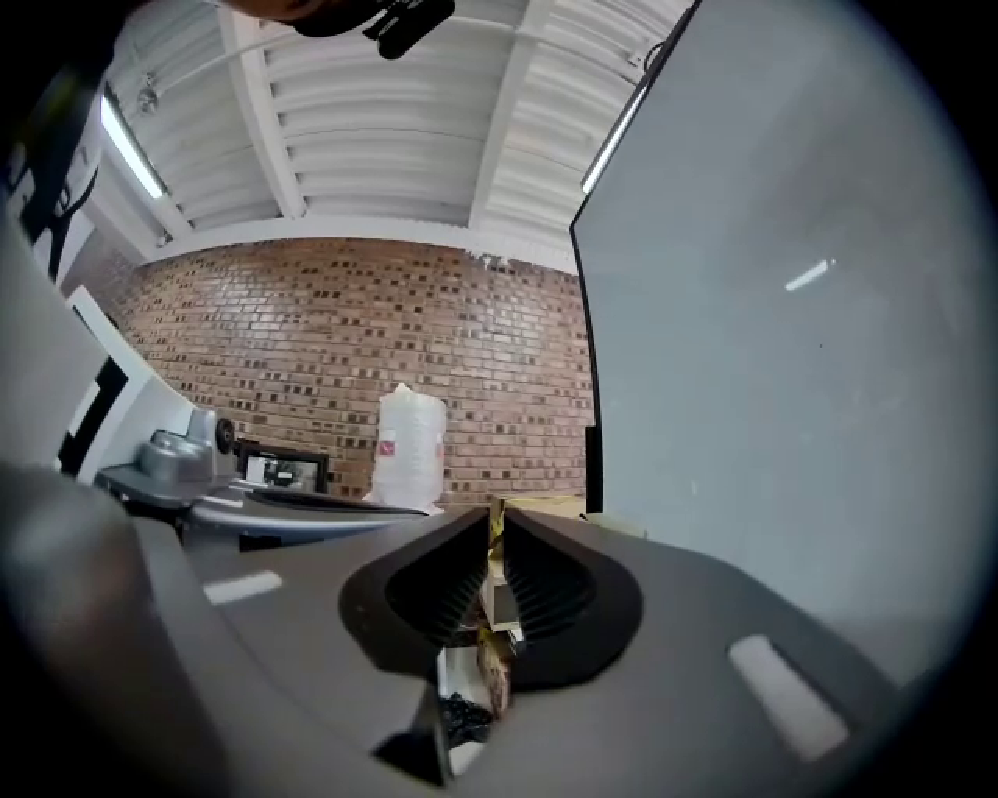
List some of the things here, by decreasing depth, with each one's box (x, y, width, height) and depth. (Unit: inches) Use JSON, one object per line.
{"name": "white plastic wrapped roll", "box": [366, 385, 80, 126], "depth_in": 33.1}
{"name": "black metal frame", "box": [569, 0, 133, 513], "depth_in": 17.6}

